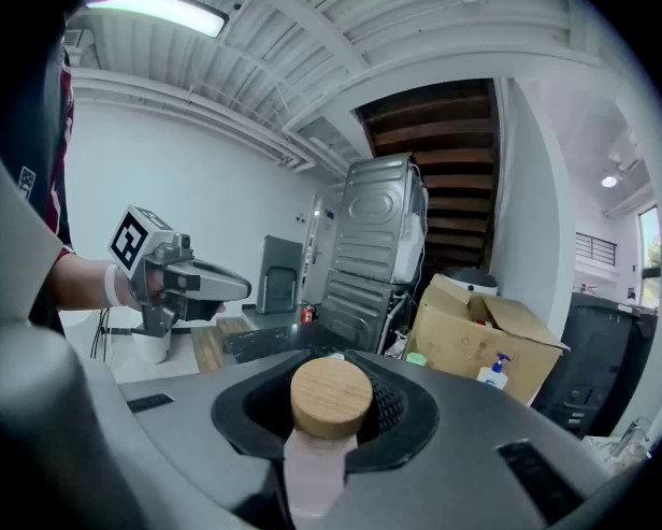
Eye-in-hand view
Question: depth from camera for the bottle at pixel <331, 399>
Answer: 0.06 m

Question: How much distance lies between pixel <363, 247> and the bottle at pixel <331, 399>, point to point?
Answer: 1.01 m

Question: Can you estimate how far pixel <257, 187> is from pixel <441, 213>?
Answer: 2.47 m

